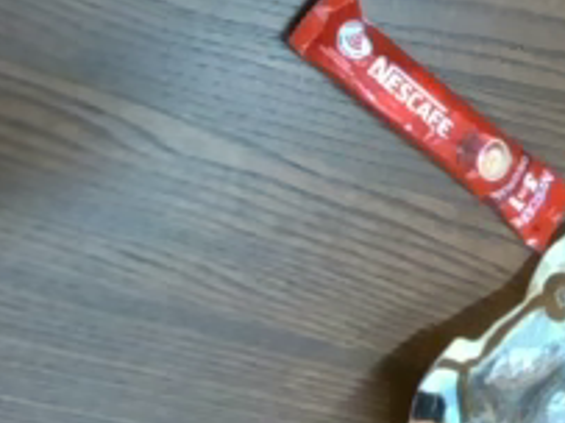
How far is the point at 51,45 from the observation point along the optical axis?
0.345m

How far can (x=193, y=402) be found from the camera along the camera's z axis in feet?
1.262

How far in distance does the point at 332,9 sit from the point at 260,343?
0.141 metres

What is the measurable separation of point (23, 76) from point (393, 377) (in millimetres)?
199

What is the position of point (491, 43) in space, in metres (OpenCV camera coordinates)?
(0.093, -0.075, 0.393)

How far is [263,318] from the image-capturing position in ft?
1.267

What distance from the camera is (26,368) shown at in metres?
0.364

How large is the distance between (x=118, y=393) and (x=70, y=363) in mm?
22

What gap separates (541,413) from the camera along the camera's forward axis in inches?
16.08

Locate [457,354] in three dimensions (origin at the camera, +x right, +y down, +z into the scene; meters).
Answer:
(0.077, 0.063, 0.393)

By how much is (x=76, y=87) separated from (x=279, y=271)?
0.109 metres

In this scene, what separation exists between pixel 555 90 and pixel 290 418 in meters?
0.190

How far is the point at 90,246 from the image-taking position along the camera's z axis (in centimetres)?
36.2

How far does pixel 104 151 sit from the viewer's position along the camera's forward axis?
0.357 metres

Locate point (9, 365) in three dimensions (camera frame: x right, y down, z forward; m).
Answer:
(-0.099, 0.057, 0.362)

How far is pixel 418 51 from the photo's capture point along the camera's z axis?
0.384m

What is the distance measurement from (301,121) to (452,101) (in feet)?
0.213

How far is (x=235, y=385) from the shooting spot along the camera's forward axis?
0.388 metres
